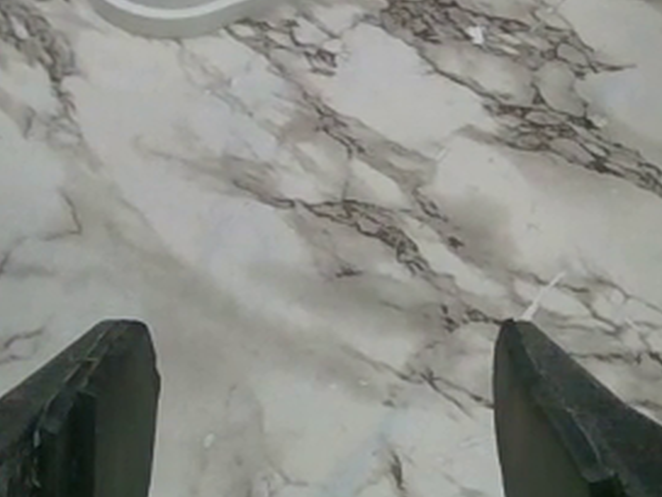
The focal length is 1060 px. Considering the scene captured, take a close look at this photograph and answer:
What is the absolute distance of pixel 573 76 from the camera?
0.375 meters

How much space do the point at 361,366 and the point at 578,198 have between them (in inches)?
3.80

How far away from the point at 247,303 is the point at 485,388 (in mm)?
75

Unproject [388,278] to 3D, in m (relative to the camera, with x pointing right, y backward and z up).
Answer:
(0.018, -0.326, -0.009)

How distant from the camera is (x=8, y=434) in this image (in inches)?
4.00

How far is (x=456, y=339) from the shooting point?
31.7cm

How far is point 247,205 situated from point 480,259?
7.6 centimetres

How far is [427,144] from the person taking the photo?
35.4 centimetres

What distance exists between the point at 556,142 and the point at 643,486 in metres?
0.284

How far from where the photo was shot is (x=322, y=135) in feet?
1.157

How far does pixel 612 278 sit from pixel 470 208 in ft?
0.164

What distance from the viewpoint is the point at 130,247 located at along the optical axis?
1.068ft

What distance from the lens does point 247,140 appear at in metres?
0.350

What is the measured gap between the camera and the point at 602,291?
1.082ft

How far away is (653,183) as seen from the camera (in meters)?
0.353

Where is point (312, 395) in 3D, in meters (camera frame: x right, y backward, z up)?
(-0.005, -0.304, -0.042)

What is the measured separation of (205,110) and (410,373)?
11.4 centimetres

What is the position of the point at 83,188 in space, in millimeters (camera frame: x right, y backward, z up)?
(-77, -335, 19)
